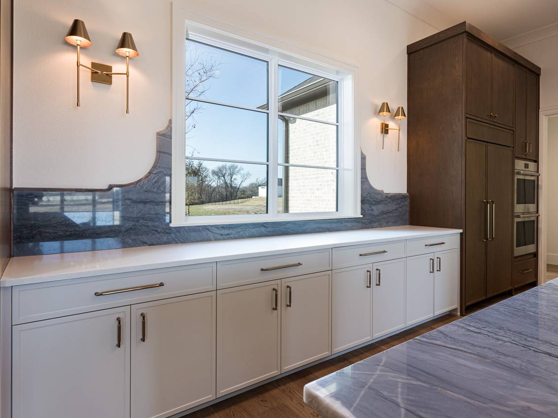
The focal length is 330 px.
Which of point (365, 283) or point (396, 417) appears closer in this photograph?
point (396, 417)

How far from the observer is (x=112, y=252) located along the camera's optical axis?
1.93 metres

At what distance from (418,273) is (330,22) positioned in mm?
2415

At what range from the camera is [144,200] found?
7.03 feet

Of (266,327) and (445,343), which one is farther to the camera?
(266,327)

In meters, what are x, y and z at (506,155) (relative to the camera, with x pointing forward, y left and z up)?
(3.73, -2.57, 0.61)

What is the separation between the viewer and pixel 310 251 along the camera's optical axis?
7.12ft

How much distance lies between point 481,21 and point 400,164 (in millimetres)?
2169

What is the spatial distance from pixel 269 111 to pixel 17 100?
1659 millimetres

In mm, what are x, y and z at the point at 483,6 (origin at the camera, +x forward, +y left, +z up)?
(3731, -2313, 2286)

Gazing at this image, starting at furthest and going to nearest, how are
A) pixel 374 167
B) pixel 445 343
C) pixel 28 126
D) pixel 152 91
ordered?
1. pixel 374 167
2. pixel 152 91
3. pixel 28 126
4. pixel 445 343

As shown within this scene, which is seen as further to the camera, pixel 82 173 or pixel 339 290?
pixel 339 290

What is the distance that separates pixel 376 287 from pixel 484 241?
1696 mm

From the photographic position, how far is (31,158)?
6.04ft

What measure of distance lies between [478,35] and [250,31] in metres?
2.35

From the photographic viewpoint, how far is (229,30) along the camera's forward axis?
96.9 inches

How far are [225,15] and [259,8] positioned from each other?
346 millimetres

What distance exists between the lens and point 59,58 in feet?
6.21

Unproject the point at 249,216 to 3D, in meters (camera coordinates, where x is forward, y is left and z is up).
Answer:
(2.67, 0.23, -0.06)

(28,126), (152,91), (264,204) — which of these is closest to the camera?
(28,126)

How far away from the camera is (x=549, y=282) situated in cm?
130

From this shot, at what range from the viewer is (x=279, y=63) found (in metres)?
2.87

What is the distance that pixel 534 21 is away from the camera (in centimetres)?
401
